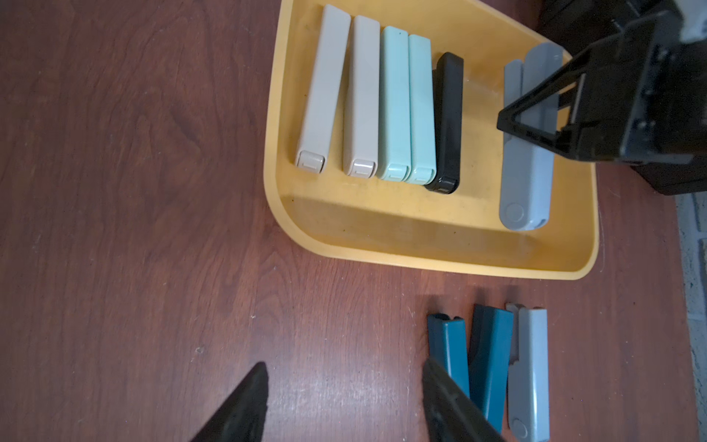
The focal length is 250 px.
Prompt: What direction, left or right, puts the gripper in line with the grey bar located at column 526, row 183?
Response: Right.

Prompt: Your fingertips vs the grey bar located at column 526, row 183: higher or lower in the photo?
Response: Lower.

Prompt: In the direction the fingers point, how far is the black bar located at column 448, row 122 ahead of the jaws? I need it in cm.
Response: Around 21.3 centimeters.

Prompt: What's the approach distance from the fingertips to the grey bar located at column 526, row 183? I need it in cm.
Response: Around 14.0 centimeters.

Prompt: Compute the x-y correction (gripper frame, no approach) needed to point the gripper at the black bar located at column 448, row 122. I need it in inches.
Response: Right: 4.1 inches / up: 2.3 inches.

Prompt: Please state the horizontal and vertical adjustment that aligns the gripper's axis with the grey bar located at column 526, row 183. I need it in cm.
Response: Right: 15.1 centimeters / up: 2.1 centimeters.

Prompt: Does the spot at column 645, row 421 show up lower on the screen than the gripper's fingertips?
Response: Yes.

